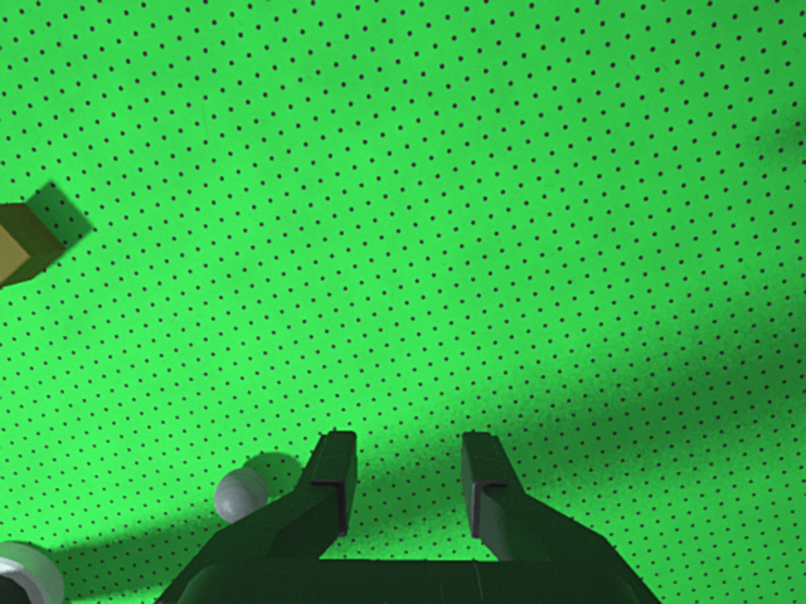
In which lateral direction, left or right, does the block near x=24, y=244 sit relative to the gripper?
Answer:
Left
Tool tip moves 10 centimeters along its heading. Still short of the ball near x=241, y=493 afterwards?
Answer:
Yes
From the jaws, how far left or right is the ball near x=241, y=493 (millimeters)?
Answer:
Left 132 millimeters
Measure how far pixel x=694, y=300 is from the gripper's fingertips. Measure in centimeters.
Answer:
Approx. 30.4 centimeters
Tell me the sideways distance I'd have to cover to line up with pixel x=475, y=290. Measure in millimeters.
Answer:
Right 50 millimeters
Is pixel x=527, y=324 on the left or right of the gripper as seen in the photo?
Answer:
Right
